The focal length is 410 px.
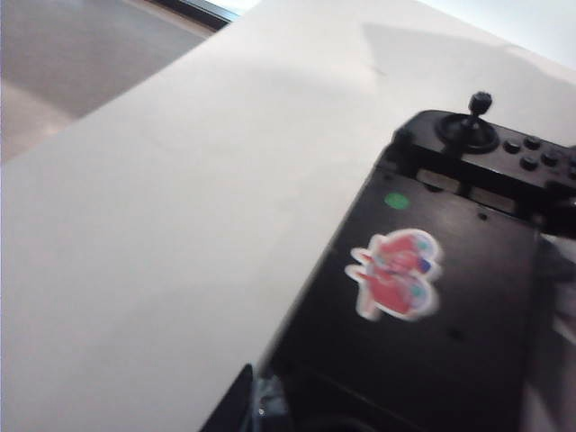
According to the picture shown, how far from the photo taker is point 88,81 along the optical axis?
1.27 metres

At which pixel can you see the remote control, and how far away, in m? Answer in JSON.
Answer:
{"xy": [423, 315], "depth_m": 0.149}

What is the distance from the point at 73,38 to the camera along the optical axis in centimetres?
140.1

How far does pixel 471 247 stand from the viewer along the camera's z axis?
0.17 meters

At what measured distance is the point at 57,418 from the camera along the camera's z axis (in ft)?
0.43

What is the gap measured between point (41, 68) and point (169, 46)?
1.396 feet

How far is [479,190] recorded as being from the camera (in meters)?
0.20

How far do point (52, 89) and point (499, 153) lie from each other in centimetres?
135.0

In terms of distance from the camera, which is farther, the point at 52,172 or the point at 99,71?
the point at 99,71

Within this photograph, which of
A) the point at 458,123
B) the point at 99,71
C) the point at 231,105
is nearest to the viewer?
the point at 458,123

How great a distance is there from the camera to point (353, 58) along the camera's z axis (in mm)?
321

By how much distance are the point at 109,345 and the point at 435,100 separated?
10.60 inches

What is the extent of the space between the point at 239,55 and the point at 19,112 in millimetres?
1122

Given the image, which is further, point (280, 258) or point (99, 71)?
point (99, 71)

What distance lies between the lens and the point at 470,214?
0.619 feet

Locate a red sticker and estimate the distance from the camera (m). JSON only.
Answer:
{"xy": [395, 273], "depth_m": 0.160}

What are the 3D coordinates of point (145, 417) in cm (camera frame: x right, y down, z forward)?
(-5.0, 6.6, 13.6)

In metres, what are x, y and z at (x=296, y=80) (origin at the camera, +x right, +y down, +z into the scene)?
(0.001, -0.095, 0.285)

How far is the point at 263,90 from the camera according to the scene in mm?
270
